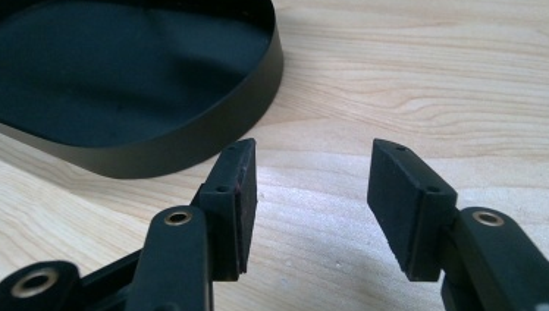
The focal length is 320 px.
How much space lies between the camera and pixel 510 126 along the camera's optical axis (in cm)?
14.8

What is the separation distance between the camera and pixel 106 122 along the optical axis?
0.199m

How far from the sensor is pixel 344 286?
123 mm

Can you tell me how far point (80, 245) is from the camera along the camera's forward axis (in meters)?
0.156

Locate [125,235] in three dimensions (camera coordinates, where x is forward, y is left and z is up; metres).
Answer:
(0.154, 0.071, -0.038)

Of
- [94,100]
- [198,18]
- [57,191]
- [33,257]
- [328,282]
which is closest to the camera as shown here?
[328,282]

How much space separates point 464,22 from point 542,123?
84mm

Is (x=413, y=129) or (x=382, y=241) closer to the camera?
(x=382, y=241)

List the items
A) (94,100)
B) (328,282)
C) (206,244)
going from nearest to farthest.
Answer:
1. (206,244)
2. (328,282)
3. (94,100)

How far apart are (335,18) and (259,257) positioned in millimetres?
169

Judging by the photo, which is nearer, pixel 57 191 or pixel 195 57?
pixel 57 191

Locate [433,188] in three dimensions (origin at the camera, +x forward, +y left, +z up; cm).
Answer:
(7.2, -3.7, -0.8)

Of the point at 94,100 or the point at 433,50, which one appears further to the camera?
the point at 94,100

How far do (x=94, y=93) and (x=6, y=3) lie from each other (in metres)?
0.176

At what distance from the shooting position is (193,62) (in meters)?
0.217

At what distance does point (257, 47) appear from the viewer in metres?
0.213

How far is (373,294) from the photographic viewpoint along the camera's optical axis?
4.71 inches

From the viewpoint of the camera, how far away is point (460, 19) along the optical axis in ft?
0.643

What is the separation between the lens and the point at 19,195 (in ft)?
0.592

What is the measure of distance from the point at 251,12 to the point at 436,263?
0.206 meters

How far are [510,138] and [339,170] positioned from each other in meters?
0.081

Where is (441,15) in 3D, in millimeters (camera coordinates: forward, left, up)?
(202, -109, 91)

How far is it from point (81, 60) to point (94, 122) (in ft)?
0.239
